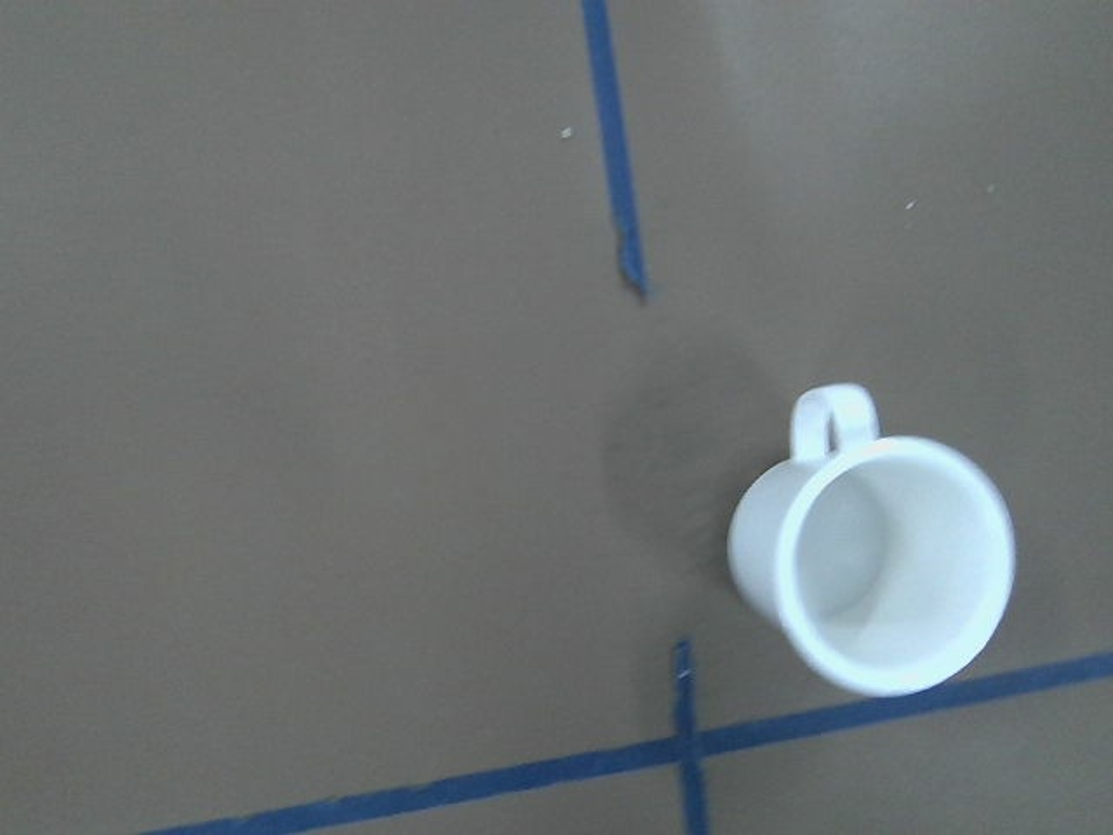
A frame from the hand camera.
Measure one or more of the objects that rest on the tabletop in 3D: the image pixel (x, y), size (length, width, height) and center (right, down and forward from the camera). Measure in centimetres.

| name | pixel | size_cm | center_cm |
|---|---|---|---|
| white mug | [886, 564] | [9.1, 8.7, 5.7] | [11.1, 4.8, 29.6] |

